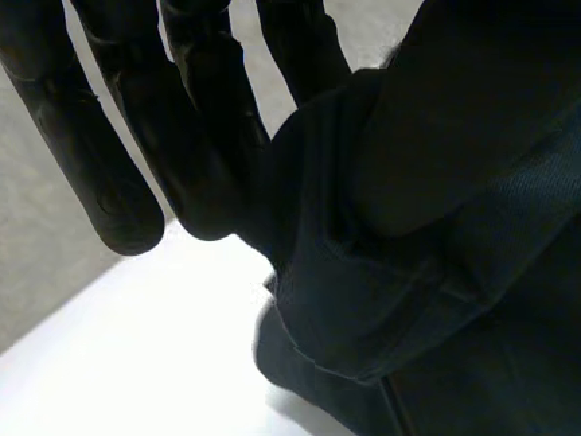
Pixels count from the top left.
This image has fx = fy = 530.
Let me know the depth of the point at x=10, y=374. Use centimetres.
62.9cm.
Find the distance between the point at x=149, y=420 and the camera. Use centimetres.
40.4cm.
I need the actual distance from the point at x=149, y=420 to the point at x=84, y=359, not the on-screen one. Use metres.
0.186m.
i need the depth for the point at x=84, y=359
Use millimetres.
552mm.
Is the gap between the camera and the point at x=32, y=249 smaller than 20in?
No.
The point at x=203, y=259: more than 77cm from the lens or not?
No.
